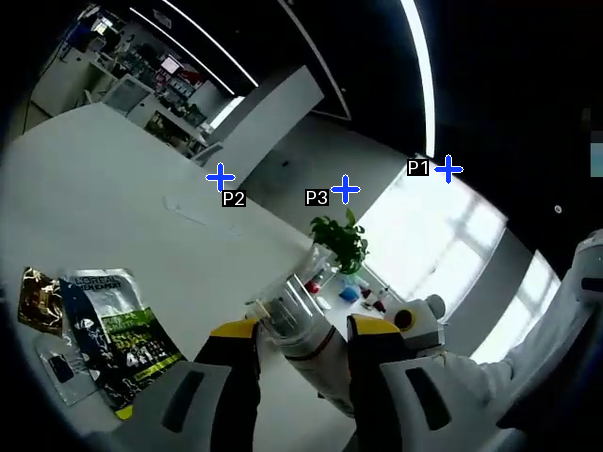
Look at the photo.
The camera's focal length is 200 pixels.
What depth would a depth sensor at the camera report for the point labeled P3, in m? 2.93 metres
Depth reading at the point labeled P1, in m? 2.30 metres
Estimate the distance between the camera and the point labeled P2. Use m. 2.80 metres
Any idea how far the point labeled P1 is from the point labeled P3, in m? 1.66 metres
